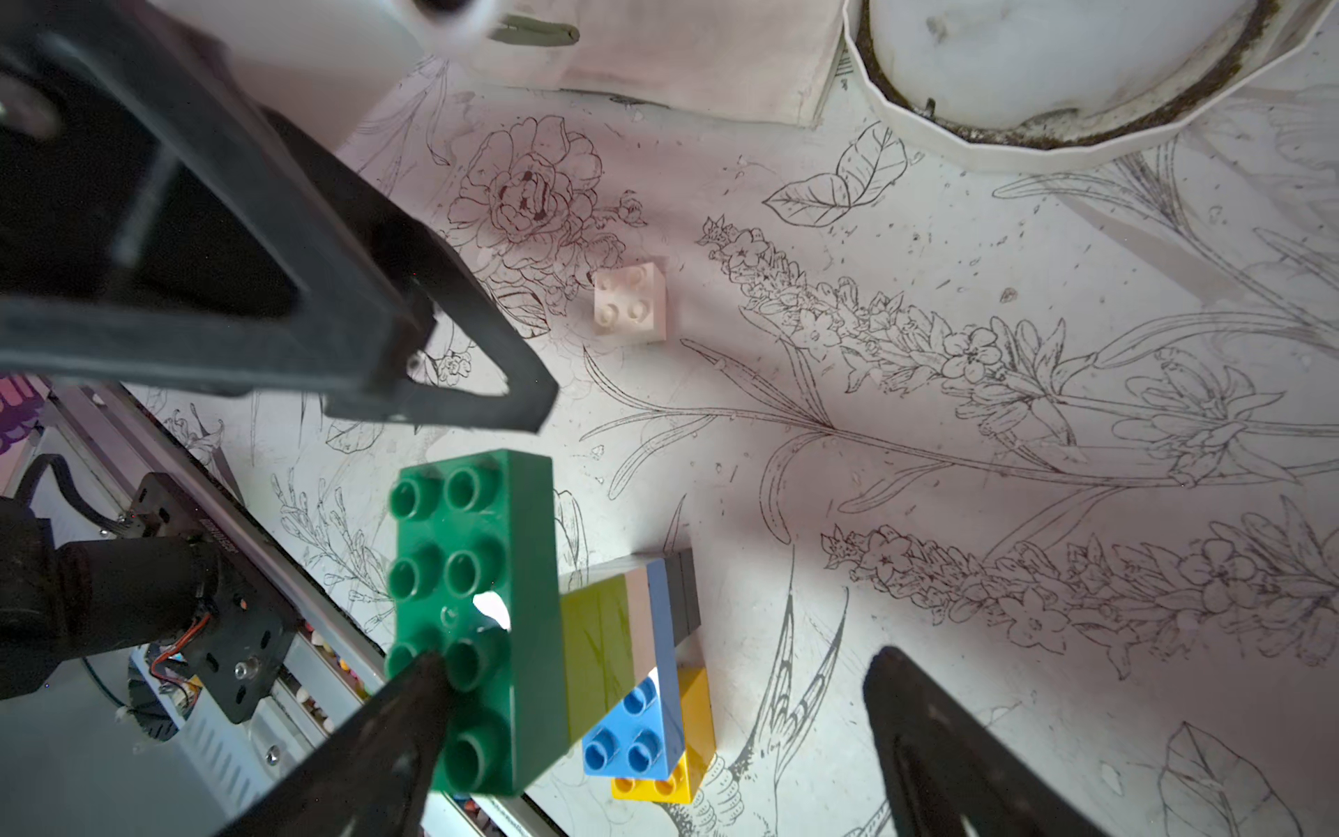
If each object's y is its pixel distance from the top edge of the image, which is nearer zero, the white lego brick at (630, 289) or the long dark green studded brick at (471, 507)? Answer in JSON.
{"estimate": "the white lego brick"}
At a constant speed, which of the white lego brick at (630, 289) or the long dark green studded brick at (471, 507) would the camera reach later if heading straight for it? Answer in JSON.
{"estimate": "the white lego brick"}
